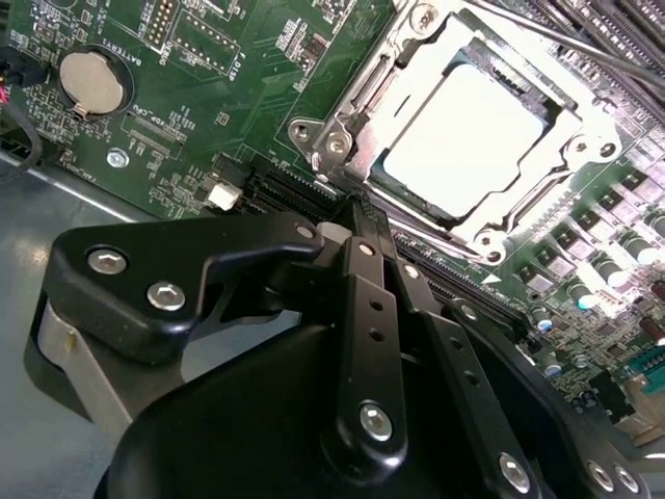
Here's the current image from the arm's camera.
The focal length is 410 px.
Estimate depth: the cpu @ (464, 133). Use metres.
0.138 m.
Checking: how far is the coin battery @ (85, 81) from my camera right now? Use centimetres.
13.4 cm.
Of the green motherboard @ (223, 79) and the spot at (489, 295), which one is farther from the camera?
The spot at (489, 295).
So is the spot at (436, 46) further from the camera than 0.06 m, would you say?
Yes.
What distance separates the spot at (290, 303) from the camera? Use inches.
4.5 in.
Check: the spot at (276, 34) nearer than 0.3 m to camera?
Yes.
